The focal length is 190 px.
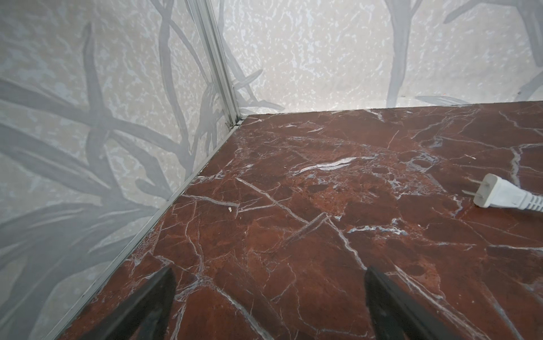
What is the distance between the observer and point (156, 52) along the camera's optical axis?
34.3 cm

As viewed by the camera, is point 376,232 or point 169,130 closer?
point 376,232

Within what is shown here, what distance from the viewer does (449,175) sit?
235 mm

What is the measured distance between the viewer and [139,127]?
32.1cm

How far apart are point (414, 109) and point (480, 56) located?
12.4 centimetres

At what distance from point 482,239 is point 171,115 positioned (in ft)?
1.538

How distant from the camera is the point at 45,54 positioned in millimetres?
219

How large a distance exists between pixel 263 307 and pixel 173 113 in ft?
1.181

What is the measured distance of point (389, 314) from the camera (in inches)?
2.99

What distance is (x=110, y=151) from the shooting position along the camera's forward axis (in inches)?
11.20

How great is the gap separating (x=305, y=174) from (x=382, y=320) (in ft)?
0.689

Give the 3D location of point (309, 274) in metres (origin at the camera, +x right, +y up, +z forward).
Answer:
(0.036, -0.092, 0.178)

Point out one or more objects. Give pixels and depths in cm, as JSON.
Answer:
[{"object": "white two-prong plug", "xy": [496, 197], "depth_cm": 18.4}]

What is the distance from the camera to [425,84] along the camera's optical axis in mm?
382

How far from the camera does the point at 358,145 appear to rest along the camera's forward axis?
31.6 centimetres

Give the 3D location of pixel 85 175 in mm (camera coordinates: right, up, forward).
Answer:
(-251, -8, 258)

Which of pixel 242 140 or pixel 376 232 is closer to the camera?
pixel 376 232

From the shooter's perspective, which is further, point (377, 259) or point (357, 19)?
point (357, 19)
